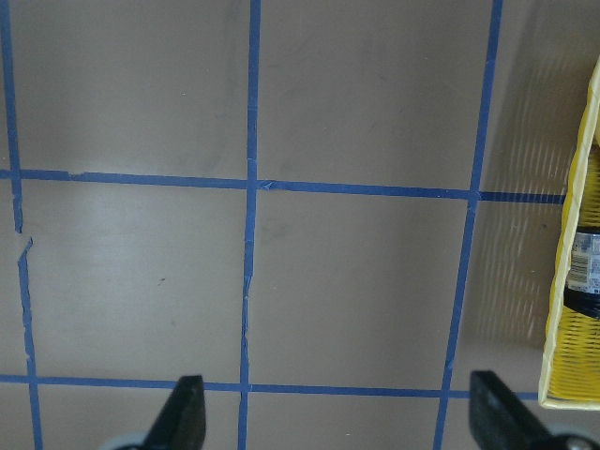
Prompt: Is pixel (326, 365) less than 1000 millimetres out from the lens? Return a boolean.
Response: True

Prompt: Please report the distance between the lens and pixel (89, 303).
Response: Approximately 486 millimetres.

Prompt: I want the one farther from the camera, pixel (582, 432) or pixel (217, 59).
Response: Farther: pixel (582, 432)

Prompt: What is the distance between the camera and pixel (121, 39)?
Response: Somewhere near 427 millimetres.

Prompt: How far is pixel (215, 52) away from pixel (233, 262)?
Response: That's roughly 218 millimetres.

